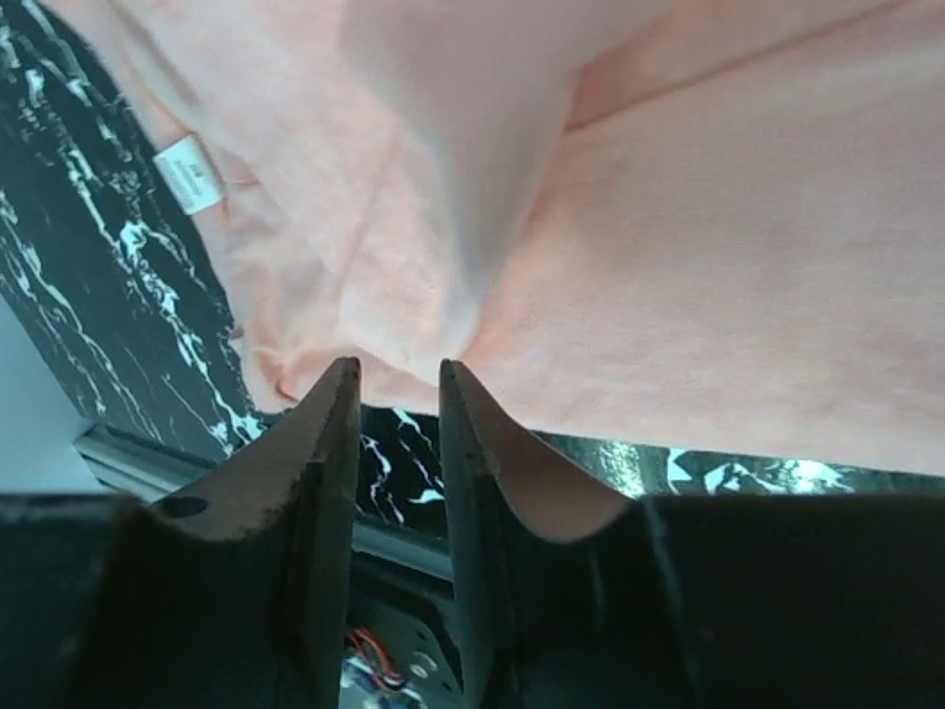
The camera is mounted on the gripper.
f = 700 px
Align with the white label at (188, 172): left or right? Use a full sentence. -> To line up with the white label at (188, 172), the gripper must shift left.
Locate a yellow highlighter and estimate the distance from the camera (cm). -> There isn't a yellow highlighter in this view.
